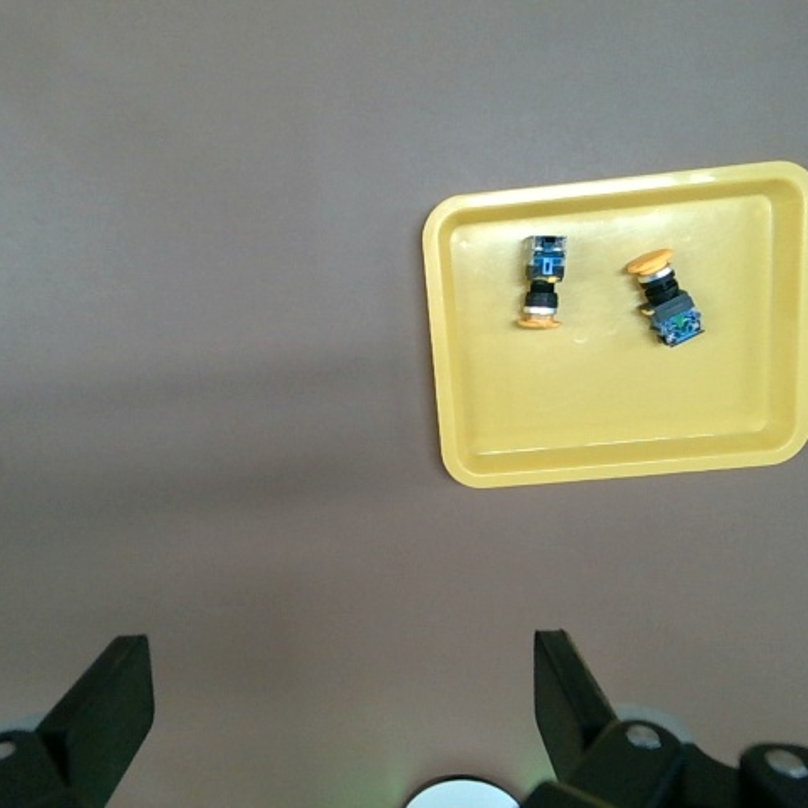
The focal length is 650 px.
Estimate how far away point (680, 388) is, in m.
0.60
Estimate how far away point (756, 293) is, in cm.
58.2
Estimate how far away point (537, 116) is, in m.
0.56
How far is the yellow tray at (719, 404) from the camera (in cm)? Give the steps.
True span ≈ 26.5 cm
Edges: (617, 179), (641, 476)
Apparent span = √((641 - 617)² + (476 - 179)²) = 298 px
Distance = focal length × true span / apparent span = 650 × 26.5 / 298 = 57.8 cm
